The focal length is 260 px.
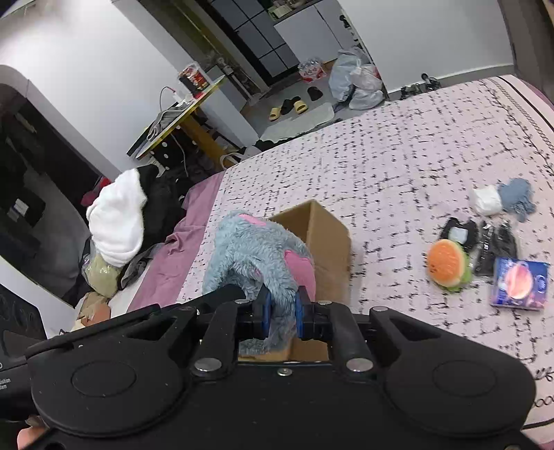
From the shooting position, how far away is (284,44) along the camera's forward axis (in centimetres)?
258.2

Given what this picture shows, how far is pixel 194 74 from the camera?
97.6 centimetres

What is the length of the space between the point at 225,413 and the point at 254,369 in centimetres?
1.6

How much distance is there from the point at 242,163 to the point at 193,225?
9.98 inches

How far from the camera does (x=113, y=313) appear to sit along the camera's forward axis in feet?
2.627

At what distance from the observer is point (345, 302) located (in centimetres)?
29.1

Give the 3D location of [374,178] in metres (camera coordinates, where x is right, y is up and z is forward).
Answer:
(0.162, 0.090, 0.441)

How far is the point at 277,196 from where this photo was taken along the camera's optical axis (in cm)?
58.8

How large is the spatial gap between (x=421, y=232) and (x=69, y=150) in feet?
10.442

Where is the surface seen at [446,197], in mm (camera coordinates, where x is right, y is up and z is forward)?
(240, 45, 328)

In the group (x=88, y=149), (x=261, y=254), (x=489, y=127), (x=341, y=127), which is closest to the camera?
(x=261, y=254)

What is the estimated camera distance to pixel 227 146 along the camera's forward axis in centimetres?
181.5

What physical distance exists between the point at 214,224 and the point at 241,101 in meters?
2.708

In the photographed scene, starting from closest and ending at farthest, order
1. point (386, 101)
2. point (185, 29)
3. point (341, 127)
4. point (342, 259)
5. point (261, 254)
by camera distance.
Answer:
point (261, 254) < point (342, 259) < point (341, 127) < point (386, 101) < point (185, 29)

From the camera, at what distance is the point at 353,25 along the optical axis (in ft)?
3.381

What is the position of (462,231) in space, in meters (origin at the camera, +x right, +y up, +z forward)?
(0.224, -0.004, 0.270)

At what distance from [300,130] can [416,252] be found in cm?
159.7

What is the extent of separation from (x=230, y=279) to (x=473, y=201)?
1.069ft

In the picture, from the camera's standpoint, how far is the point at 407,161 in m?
0.411

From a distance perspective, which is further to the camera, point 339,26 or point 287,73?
point 287,73

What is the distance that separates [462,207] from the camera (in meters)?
0.302

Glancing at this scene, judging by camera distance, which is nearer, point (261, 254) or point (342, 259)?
point (261, 254)

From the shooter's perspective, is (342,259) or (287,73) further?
(287,73)
